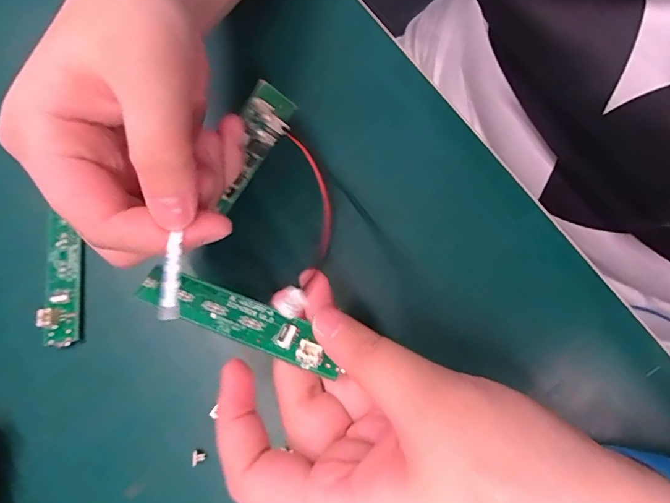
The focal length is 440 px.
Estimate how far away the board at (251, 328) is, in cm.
16.6
